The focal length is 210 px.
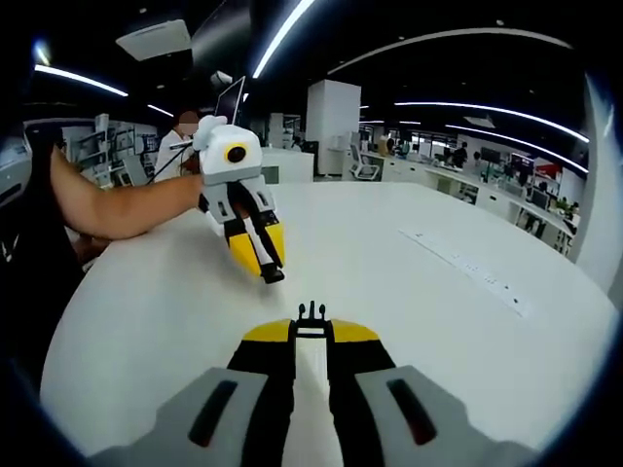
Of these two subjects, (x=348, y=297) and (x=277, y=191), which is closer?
(x=348, y=297)

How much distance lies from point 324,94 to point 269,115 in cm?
178.9

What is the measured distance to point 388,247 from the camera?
12.62 inches

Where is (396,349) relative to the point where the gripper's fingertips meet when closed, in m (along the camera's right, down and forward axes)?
(0.064, 0.048, 0.016)

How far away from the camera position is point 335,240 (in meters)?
0.331

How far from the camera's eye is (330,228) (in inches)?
14.90

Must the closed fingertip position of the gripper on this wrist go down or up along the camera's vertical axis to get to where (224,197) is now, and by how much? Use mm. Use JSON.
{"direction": "up", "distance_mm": 95}

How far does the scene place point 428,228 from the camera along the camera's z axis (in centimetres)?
41.5

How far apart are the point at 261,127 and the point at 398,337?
19.897ft

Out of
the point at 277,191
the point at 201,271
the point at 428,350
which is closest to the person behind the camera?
the point at 428,350

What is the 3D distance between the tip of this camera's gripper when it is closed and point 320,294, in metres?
0.085

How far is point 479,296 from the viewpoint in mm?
197

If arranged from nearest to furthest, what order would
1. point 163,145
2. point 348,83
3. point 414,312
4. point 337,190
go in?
point 414,312 < point 337,190 < point 163,145 < point 348,83

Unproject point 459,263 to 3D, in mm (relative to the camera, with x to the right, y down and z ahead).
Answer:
(254, 54, 275)

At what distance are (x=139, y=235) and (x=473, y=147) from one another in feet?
18.531

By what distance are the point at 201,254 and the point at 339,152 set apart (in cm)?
485.6

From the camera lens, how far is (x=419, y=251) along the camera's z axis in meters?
0.310

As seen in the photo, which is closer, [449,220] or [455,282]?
[455,282]

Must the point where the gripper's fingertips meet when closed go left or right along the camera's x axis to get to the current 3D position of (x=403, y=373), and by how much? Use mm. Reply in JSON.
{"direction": "right", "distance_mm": 21}

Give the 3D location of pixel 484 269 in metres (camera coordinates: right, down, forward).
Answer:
(0.306, 0.067, 0.257)

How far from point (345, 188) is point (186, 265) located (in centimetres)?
59.5

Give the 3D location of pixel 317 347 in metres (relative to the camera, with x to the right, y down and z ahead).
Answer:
(0.006, 0.096, 0.149)

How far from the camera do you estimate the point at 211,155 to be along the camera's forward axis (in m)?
0.201

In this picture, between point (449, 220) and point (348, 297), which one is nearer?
point (348, 297)

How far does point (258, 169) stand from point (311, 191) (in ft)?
1.329

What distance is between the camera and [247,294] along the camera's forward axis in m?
0.203

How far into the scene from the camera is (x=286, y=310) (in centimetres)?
18.7
